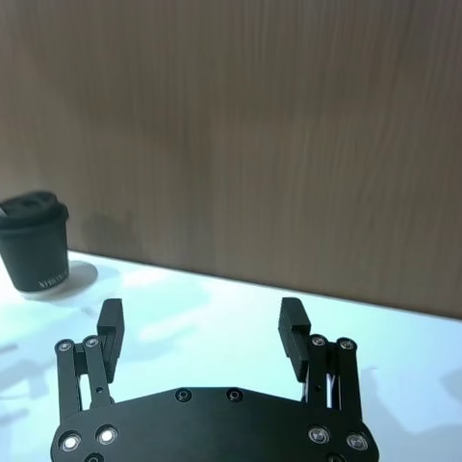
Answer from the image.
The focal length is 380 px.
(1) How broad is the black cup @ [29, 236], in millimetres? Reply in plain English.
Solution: The span of the black cup @ [29, 236] from edge to edge is 72 millimetres.
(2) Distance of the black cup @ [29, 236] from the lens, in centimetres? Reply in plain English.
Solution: The estimated depth of the black cup @ [29, 236] from the camera is 38.9 centimetres.
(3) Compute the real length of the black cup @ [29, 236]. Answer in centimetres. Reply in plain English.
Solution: The real-world length of the black cup @ [29, 236] comes to approximately 11.1 centimetres.
